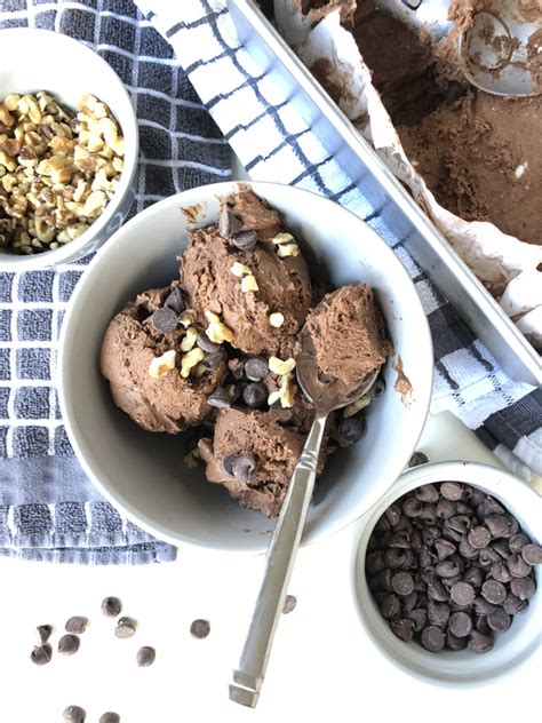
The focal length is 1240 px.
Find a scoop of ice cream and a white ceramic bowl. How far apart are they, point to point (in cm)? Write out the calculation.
Scoop of ice cream: pixel (247, 290), depth: about 48.4 cm
White ceramic bowl: pixel (158, 454), depth: about 52.1 cm
Gap in the image plane: about 7.7 cm
Depth gap = 52.1 - 48.4 = 3.7 cm
Distance = sqrt(gap in the image plane^2 + depth gap^2) = sqrt(7.7^2 + 3.7^2) = 8.5 cm
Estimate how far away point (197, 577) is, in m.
0.587
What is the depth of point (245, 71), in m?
0.568
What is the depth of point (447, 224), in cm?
53.0
